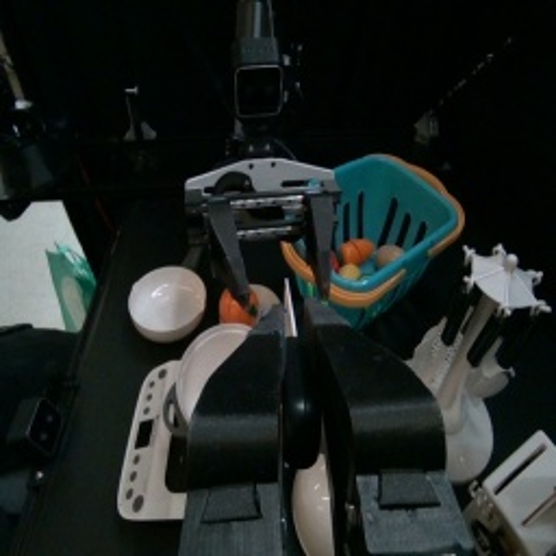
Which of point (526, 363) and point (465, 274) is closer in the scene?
point (465, 274)

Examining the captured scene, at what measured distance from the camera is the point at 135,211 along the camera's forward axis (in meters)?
0.712

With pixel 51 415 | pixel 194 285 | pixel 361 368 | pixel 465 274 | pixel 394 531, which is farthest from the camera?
pixel 194 285

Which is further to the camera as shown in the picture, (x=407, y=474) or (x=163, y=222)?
(x=163, y=222)

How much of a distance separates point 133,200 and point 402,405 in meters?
0.761

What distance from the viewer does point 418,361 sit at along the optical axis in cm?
40.3

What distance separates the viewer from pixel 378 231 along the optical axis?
596 millimetres

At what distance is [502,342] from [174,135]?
76.5 cm

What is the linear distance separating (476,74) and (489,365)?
1.820 feet

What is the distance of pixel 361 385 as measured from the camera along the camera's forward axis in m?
0.081

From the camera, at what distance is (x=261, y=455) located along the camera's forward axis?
0.071m

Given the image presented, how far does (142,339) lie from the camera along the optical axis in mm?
501

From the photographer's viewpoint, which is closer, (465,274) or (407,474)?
(407,474)

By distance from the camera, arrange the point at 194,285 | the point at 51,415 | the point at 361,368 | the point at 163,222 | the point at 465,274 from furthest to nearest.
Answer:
the point at 163,222 → the point at 194,285 → the point at 51,415 → the point at 465,274 → the point at 361,368

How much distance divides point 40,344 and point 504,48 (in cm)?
91.9

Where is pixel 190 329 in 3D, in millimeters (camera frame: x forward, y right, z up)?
(484, -124, -54)

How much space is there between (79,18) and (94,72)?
8.1 cm

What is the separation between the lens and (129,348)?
0.492m

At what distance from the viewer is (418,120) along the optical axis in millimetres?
867

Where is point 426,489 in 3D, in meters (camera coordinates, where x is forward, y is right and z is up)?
(0.069, 0.031, -0.033)

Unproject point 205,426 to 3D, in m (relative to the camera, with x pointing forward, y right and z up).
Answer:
(0.072, -0.015, -0.024)

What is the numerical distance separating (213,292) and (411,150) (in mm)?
581

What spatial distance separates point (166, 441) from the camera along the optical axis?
1.243 feet
